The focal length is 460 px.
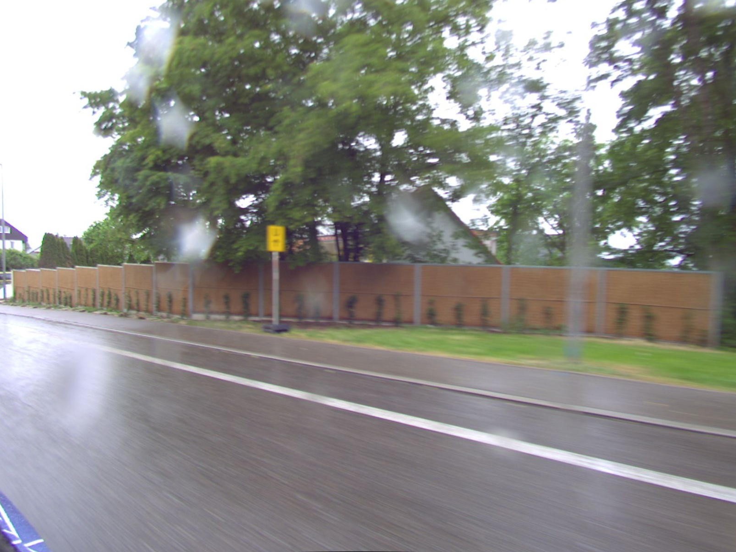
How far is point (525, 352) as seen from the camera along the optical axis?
7.83 metres

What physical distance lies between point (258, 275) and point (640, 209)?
1534cm

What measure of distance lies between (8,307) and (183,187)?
18622mm

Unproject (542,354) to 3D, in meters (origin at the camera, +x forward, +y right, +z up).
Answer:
(7.74, 2.91, -1.27)

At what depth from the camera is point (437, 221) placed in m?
24.0

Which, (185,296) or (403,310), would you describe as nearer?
(403,310)

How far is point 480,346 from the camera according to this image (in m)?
8.40

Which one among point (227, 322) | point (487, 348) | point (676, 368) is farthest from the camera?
point (227, 322)

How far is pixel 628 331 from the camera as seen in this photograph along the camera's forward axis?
12.3 metres

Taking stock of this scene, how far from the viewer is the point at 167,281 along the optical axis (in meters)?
16.1

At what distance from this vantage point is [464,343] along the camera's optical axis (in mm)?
8818

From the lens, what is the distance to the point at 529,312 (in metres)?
13.0

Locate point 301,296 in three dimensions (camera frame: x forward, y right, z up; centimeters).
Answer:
(1429, -207, -62)

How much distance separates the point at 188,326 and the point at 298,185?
5249 mm

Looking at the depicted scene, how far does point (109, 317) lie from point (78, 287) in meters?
6.35

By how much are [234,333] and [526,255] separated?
27.0m

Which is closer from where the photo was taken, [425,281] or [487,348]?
[487,348]

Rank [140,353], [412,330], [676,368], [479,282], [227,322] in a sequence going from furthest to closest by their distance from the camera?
[140,353] > [227,322] > [479,282] > [412,330] > [676,368]

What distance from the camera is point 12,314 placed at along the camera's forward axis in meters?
20.0

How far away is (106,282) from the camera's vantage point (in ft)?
63.1

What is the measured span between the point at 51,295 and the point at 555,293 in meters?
23.8

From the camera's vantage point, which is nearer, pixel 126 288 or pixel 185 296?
pixel 185 296

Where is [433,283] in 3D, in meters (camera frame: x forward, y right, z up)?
(13.49, 1.90, -0.20)
